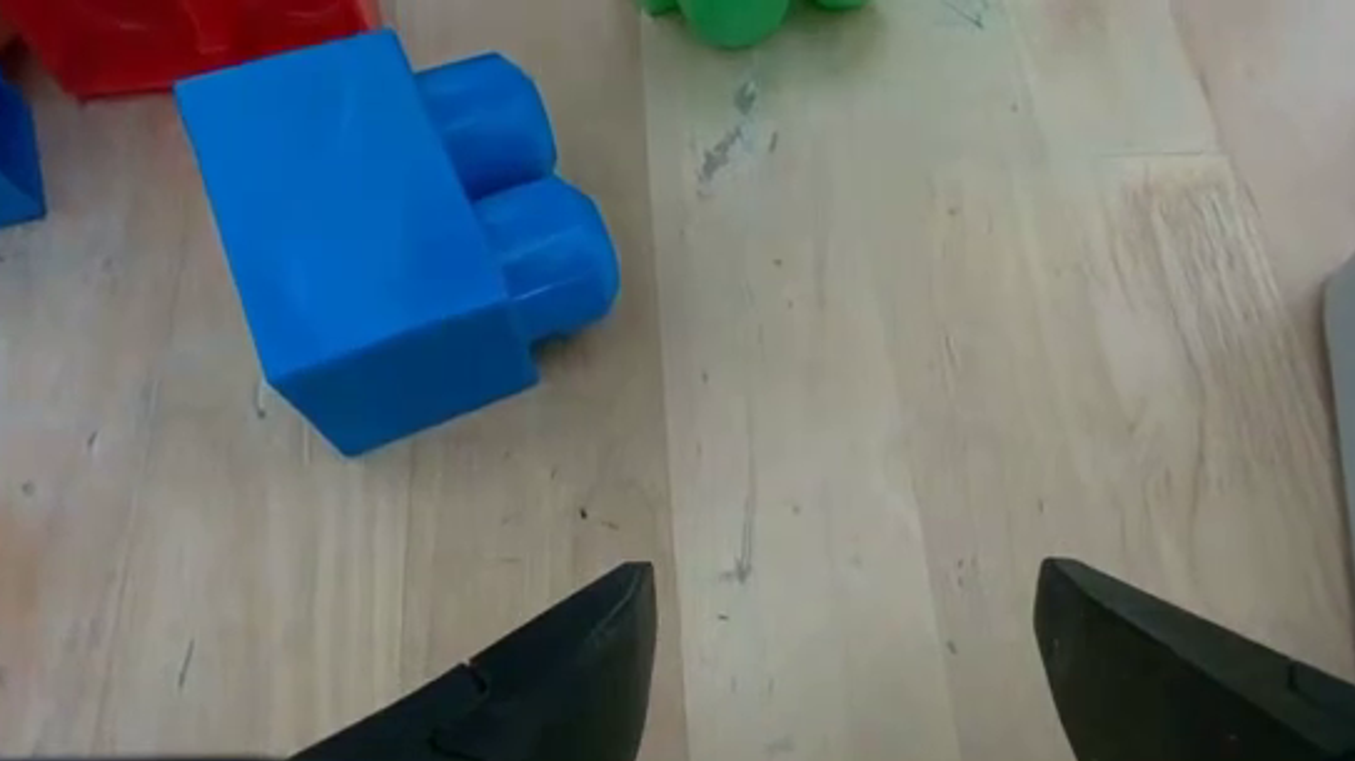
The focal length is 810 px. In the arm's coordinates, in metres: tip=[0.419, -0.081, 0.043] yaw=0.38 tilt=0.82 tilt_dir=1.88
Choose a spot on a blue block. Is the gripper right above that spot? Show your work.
Blue block: pixel (403, 238)
Where the gripper would land: (805, 654)
Error right in the image ≈ -0.069 m
Error up in the image ≈ 0.058 m
Image right, in the arm's axes = (cos(yaw), sin(yaw)) = (cos(0.38), sin(0.38)) = (0.929, 0.371)
Image up, in the arm's axes = (-sin(yaw), cos(yaw)) = (-0.371, 0.929)
Move = error right × image right + error up × image up = -0.069 × (0.929, 0.371) + 0.058 × (-0.371, 0.929) = (-0.086, 0.028) m
Goal = tip + move = (0.419, -0.081) + (-0.086, 0.028) = (0.333, -0.053) m
Distance to move = √((-0.086)² + 0.028²) = 0.090 m
Lined up (within 0.02 m)? 0.090 ≥ 0.02, so no
